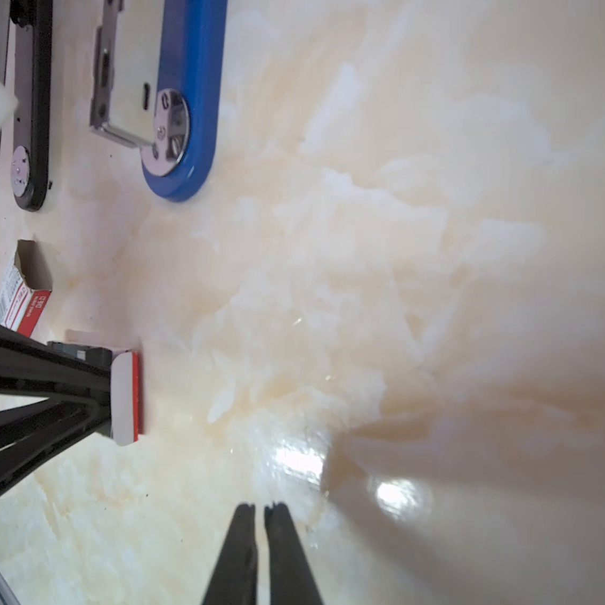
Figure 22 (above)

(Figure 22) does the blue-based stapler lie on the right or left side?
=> left
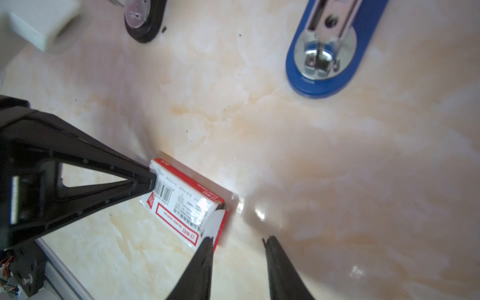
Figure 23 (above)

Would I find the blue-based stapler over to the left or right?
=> right
